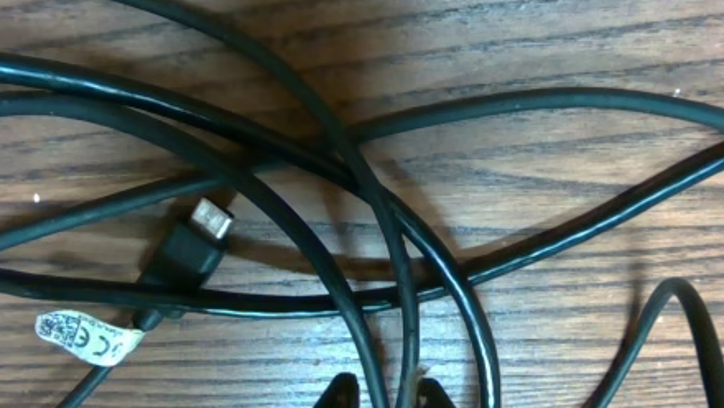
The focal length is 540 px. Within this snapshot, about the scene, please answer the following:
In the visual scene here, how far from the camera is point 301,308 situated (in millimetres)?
122

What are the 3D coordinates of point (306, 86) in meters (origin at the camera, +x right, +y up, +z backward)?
(-0.011, 0.023, -0.105)

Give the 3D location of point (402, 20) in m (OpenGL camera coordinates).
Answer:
(0.008, 0.035, -0.103)

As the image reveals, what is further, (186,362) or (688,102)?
(186,362)

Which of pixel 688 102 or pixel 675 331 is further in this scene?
pixel 675 331

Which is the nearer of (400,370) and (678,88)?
(678,88)

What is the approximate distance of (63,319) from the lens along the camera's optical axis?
115 millimetres

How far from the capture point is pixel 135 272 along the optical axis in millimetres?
121

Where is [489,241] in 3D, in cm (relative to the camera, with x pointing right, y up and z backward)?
(2.9, -0.8, -11.9)

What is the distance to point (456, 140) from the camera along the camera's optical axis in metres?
0.111

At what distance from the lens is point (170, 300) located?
11.7 centimetres

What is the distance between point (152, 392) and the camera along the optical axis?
13.3cm

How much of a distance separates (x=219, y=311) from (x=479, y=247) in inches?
2.35

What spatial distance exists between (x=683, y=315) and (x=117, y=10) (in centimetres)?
14.2

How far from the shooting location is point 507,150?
4.39 inches

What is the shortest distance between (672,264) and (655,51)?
50 millimetres

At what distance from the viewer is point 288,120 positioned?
0.109 m

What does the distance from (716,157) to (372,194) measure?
0.075 metres

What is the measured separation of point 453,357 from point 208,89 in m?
0.083

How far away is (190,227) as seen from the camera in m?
0.115

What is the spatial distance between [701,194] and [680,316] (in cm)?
3.2
